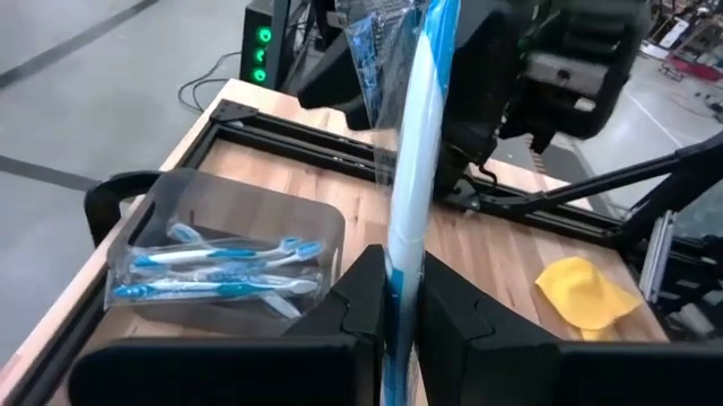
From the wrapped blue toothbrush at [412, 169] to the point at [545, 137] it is 129 mm.
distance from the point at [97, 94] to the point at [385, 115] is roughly 2300 mm
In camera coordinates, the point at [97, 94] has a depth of 1865 mm.
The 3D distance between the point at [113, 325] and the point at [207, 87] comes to 2164 mm.
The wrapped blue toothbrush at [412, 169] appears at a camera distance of 84 mm.
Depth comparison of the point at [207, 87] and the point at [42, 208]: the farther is the point at [207, 87].
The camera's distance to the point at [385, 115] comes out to 108 mm.
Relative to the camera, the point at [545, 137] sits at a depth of 182 mm.
